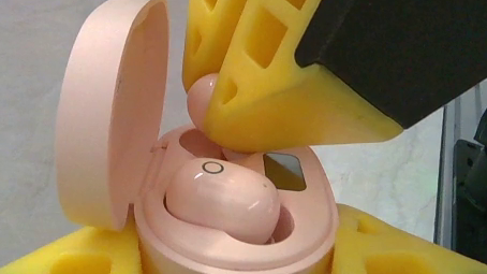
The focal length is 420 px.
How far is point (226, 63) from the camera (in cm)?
8.8
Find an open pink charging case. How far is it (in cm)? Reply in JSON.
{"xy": [310, 227], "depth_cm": 7.2}
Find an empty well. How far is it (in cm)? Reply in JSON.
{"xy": [285, 222], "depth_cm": 7.6}
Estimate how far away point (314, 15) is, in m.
0.066
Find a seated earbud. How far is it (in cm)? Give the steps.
Position in the image: (218, 200)
Opposite edges: (172, 179), (277, 216)
Apparent size = √((277 − 172)² + (216 − 179)²) = 111 px
Real size ≈ 2.0 cm
Distance from the camera = focal length × real size ÷ apparent size = 420 × 2.0 ÷ 111 = 7.6 cm
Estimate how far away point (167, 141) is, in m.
0.098
